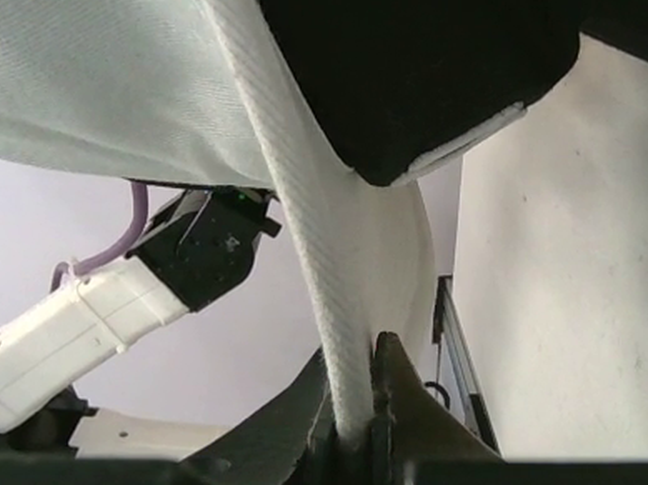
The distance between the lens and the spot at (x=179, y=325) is 0.849m.
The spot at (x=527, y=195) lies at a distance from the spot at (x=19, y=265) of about 0.651m.
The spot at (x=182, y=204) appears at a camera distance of 0.438m.
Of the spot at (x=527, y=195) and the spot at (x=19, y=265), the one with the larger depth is the spot at (x=19, y=265).
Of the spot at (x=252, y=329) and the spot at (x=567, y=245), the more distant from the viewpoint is the spot at (x=252, y=329).
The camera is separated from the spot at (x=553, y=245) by 0.379m.
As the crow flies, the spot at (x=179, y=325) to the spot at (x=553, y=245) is 0.577m.
